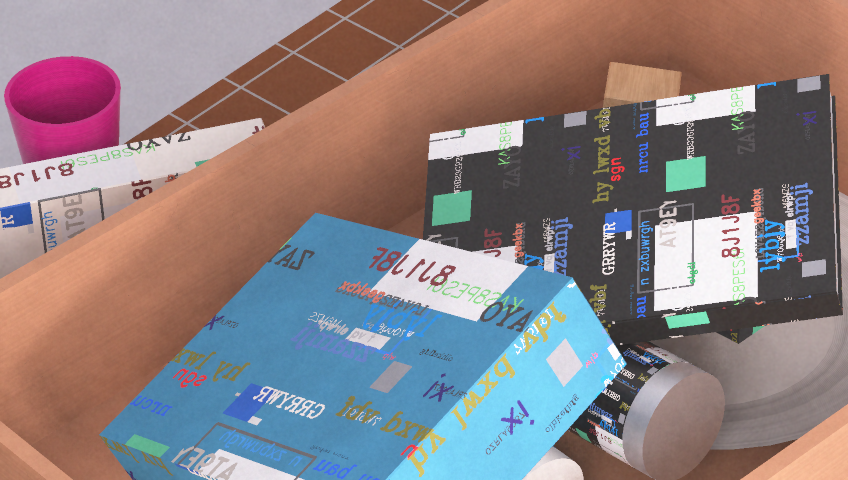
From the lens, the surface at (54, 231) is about seven feet away.
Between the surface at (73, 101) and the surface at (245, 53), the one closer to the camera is the surface at (73, 101).
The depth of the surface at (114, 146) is seven feet.
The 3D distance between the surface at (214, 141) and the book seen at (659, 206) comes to one foot.
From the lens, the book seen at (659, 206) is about six feet away.
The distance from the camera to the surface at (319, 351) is six feet.
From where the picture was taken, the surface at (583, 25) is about seven feet away.
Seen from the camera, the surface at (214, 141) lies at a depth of seven feet.
